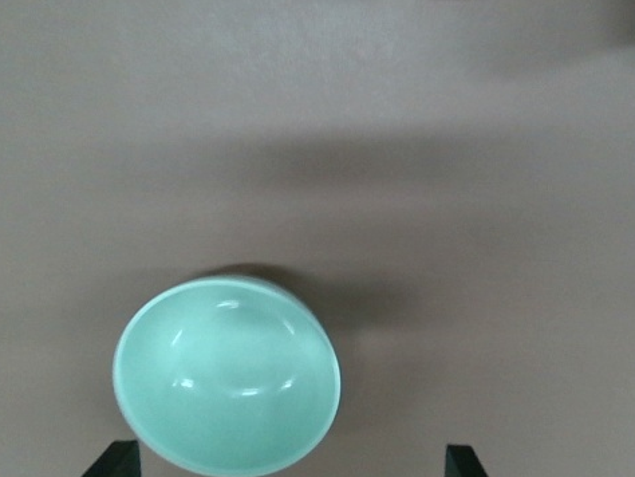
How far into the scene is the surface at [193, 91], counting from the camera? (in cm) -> 31 cm
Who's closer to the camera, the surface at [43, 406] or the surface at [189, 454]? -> the surface at [189, 454]
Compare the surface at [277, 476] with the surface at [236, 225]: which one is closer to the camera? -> the surface at [236, 225]
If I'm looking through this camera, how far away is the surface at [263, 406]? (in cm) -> 35 cm
